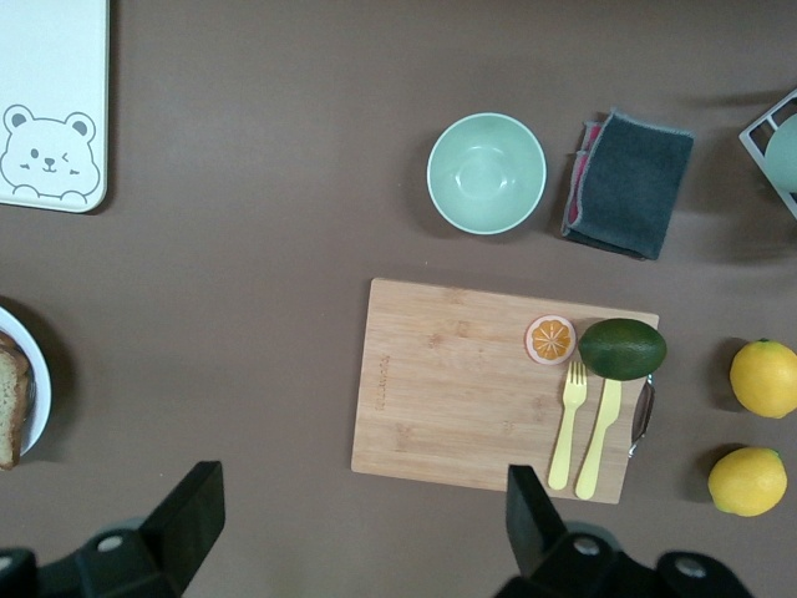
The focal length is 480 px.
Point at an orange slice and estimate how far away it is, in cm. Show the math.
Position in the image: (552, 333)
Opposite edges: (526, 340), (575, 340)
Size in the image = 575 - 526 = 49 px
True size ≈ 5.6 cm
Distance = focal length * true size / size in the image = 480 * 5.6 / 49 = 54.9 cm
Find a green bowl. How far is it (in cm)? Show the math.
Position in the image: (486, 171)
Opposite edges: (486, 113), (486, 233)
Size in the image = 233 - 113 = 120 px
True size ≈ 12.0 cm
Distance = focal length * true size / size in the image = 480 * 12.0 / 120 = 48.0 cm
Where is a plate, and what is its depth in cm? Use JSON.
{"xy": [34, 424], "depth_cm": 57.3}
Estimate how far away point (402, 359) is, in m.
0.560
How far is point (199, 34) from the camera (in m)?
0.527
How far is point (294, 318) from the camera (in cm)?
57.1
